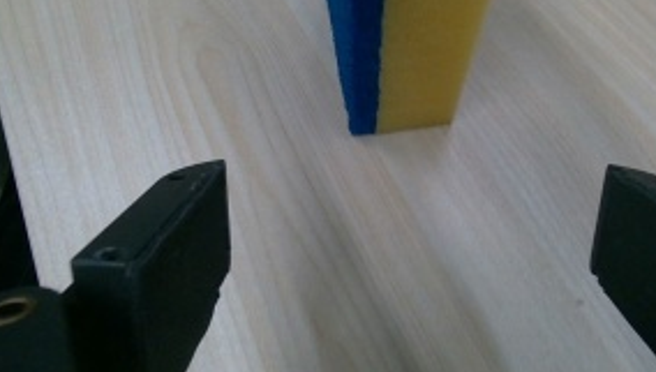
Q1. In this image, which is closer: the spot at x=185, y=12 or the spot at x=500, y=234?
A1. The spot at x=500, y=234

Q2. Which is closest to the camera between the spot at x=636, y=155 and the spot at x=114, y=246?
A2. The spot at x=114, y=246

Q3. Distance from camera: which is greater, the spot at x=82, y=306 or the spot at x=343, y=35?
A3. The spot at x=343, y=35

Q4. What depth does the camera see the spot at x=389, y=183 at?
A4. 15.7 centimeters

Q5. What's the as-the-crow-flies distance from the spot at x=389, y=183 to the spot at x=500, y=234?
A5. 3.7 centimeters

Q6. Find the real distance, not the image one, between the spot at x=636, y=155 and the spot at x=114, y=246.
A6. 15.3 centimeters

